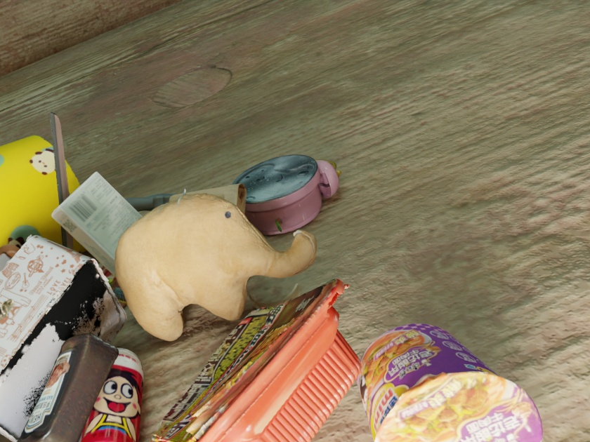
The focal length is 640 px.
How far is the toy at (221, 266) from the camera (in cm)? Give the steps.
Edges: (115, 258), (315, 258)
Real span: about 20.6 cm
Span in the image = 315 - 115 = 200 px
Distance = focal length * real span / span in the image = 640 * 20.6 / 200 = 65.9 cm
